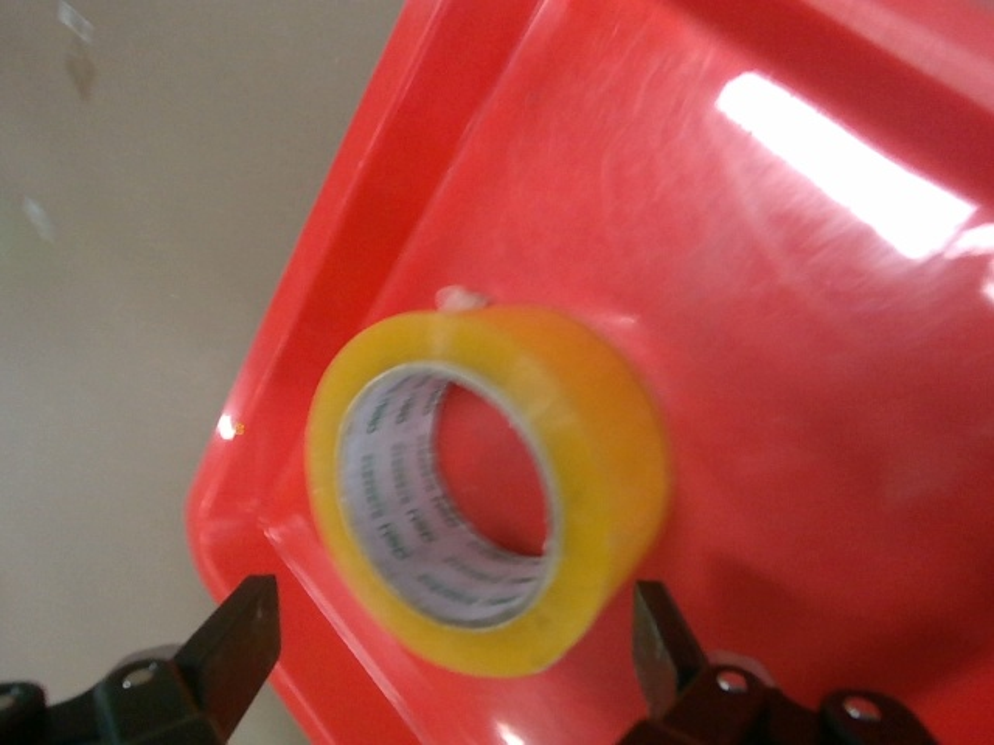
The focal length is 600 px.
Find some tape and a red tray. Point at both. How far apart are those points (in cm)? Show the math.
Tape: pixel (482, 609), depth ~ 18.6 cm
Red tray: pixel (643, 166), depth ~ 17.9 cm
Difference in the image plane ~ 14.3 cm
Depth difference = 18.6 - 17.9 = 0.7 cm
Total distance = sqrt(difference in the image plane**2 + depth difference**2) = sqrt(14.3**2 + 0.7**2) = 14.3 cm
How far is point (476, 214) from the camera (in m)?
0.21
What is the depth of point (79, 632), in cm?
46.4
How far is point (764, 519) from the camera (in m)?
0.17
